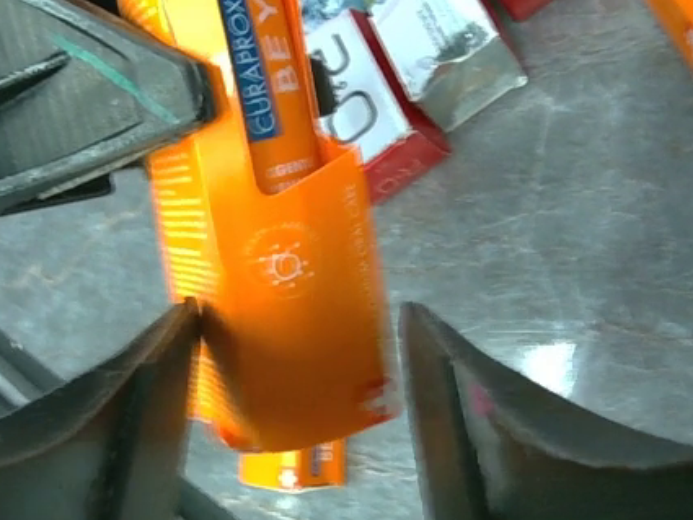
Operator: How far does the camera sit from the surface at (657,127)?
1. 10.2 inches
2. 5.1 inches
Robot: 1
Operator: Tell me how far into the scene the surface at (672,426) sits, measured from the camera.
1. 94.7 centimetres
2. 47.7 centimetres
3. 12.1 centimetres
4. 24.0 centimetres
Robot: 4
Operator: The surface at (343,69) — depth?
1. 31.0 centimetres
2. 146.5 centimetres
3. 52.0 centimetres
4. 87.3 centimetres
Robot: 1
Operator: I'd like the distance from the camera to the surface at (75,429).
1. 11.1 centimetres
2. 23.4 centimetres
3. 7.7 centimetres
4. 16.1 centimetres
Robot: 3
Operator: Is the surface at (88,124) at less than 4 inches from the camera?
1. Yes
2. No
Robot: 2
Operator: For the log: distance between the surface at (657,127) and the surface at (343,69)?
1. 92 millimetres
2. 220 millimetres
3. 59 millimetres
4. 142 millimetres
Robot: 4
